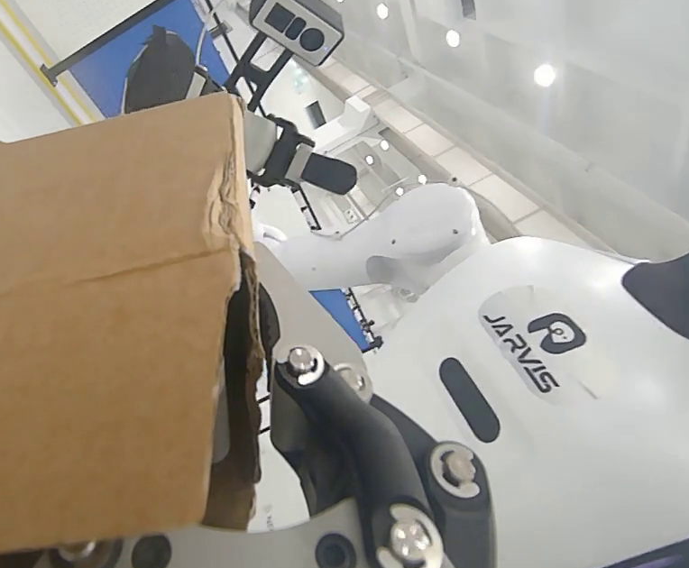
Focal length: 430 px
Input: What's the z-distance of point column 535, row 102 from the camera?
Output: approx. 5.17 meters
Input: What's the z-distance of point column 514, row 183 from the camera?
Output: approx. 5.93 meters
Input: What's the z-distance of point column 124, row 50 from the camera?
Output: approx. 2.39 meters
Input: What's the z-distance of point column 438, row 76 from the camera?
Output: approx. 6.06 meters
